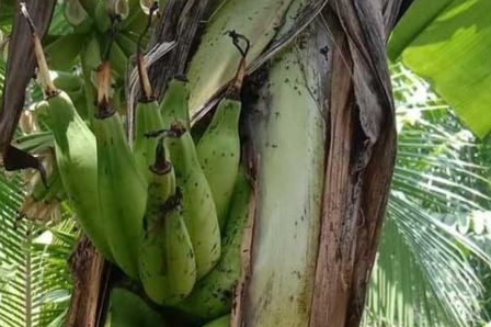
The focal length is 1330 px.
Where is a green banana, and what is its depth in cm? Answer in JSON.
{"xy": [73, 153], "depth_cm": 131.5}
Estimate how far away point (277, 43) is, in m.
1.467
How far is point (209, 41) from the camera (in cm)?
149.3
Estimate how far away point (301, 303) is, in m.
1.300
